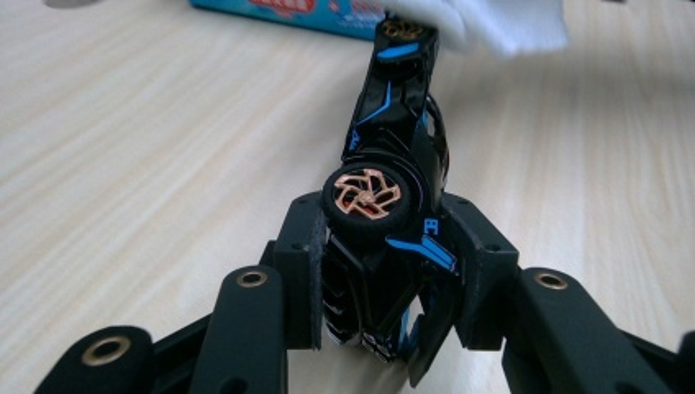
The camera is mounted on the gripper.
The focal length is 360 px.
Sweeping a ruler's edge bottom-to-top across the picture, which object does it meet first, the white wipe near (517, 27) or the black tyre near (366, 194)? the black tyre
To decrease the gap between the black tyre near (366, 194) and the white wipe near (517, 27) by moving only the black tyre near (366, 194), do I sweep it right or left in the image? right
If someone pokes the right side of the black tyre near (366, 194) from the camera's perspective, does it slide closer or farther with respect to the white wipe near (517, 27)? farther
